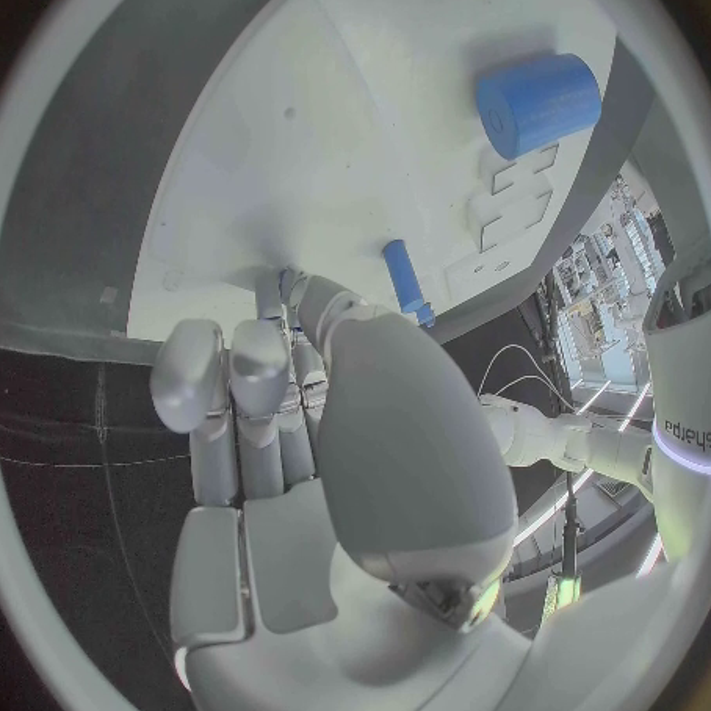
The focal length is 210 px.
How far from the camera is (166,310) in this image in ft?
0.398

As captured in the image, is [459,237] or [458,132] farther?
[459,237]

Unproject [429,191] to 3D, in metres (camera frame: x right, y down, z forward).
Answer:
(0.047, -0.083, 0.113)

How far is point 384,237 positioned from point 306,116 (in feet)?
0.298

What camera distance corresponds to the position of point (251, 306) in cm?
16.0

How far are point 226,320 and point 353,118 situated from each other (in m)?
0.161

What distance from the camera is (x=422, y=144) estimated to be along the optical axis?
0.083 meters

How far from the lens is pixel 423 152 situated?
0.087 meters

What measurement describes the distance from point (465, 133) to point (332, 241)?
97 millimetres

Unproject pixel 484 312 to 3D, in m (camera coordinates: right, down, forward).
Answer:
(0.347, -0.091, 0.498)

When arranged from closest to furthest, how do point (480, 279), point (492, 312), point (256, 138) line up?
point (256, 138) → point (480, 279) → point (492, 312)

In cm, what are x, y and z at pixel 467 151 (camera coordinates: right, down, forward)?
(6.5, -9.4, 8.9)

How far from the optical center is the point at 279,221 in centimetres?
10.1

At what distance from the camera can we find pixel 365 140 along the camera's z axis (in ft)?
0.249

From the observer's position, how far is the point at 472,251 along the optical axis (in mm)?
188

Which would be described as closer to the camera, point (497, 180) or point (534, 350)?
point (497, 180)

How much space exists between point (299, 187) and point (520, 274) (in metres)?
0.421

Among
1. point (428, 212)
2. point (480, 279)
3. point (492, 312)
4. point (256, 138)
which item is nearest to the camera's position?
point (256, 138)

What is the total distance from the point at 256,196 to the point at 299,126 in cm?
3.5

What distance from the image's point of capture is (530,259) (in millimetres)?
256

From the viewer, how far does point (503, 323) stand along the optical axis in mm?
659

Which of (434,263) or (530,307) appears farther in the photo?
(530,307)

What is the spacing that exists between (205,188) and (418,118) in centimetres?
10.0
